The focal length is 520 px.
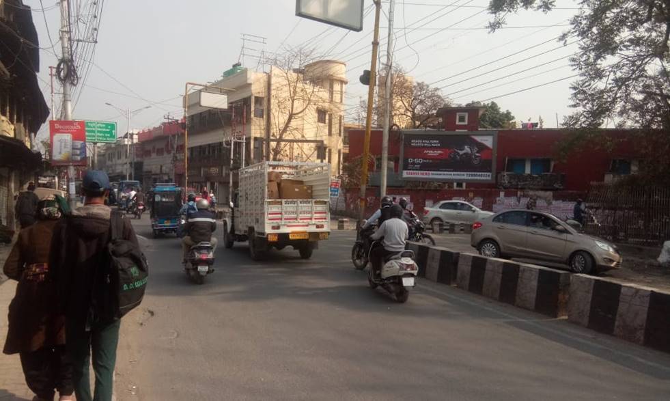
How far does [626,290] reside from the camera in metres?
6.73

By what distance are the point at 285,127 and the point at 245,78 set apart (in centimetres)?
875

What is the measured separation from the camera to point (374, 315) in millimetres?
7770

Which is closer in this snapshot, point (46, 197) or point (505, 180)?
point (46, 197)

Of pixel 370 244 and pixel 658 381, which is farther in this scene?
pixel 370 244

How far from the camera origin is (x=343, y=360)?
222 inches

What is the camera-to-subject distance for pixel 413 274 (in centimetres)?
847

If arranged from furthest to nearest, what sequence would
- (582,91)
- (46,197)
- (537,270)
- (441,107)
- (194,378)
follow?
(441,107), (582,91), (537,270), (194,378), (46,197)

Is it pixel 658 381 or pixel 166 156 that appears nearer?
pixel 658 381

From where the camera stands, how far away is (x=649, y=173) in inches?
754

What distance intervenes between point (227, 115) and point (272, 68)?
7.51m

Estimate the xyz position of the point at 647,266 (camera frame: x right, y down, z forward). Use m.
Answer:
(9.08, 1.91, 15.09)

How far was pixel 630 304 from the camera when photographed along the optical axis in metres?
6.66

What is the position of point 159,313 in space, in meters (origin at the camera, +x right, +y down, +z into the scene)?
(-2.69, 1.73, 7.95)

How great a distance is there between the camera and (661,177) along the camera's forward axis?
18.9m

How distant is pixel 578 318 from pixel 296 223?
6928mm

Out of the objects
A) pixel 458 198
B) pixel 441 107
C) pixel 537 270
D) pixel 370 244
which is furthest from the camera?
pixel 441 107

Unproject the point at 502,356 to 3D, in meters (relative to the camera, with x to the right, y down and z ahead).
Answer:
(1.90, 1.77, 5.89)

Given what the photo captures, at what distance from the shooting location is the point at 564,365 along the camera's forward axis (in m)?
5.61

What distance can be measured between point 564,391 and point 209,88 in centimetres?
4602

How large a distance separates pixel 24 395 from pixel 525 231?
11819 millimetres

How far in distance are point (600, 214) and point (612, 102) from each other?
519 cm

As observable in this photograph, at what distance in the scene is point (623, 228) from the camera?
20266 mm
